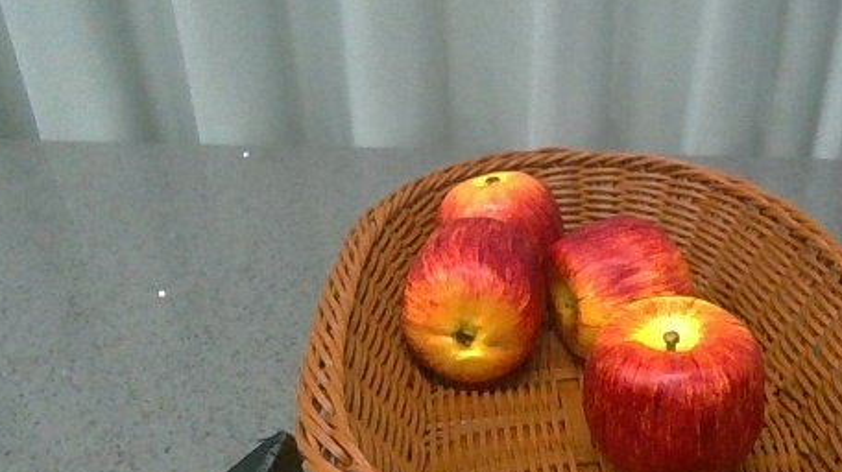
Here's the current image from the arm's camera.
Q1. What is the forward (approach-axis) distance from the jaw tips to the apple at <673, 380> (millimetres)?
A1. 121 millimeters

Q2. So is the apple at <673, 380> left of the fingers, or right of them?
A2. Right

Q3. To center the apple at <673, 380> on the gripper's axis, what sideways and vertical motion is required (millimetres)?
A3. 39 millimeters right and 80 millimeters down

